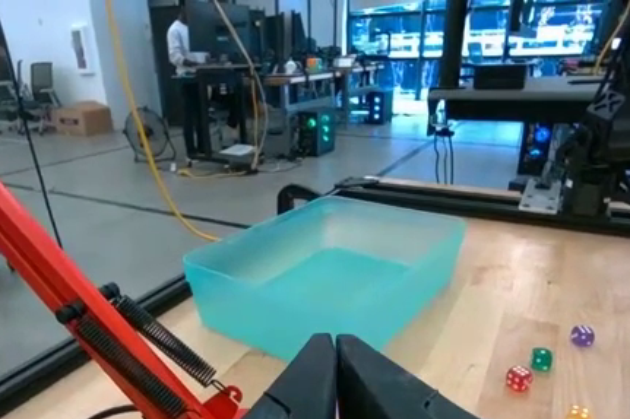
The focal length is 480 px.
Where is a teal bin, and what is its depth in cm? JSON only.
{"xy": [339, 267], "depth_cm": 55.9}
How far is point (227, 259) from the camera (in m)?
0.47
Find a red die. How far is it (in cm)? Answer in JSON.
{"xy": [518, 374], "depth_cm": 35.4}
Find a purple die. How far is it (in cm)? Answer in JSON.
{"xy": [583, 335], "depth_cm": 40.1}
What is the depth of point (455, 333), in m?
0.42
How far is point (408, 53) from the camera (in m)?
4.58
